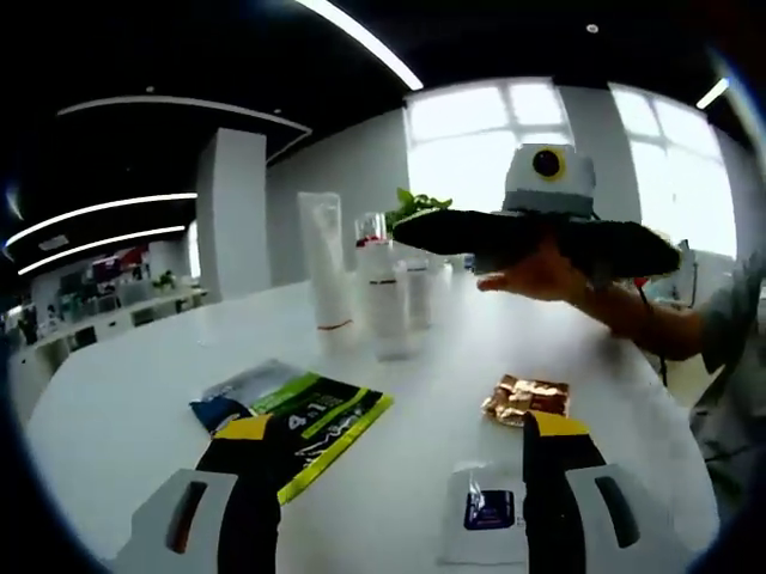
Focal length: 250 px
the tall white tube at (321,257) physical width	4.0 cm
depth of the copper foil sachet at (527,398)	15.6 cm
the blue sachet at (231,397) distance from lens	18.0 cm
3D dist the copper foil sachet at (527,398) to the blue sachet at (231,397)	24.2 cm
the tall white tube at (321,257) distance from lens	26.7 cm
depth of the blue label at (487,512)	7.7 cm
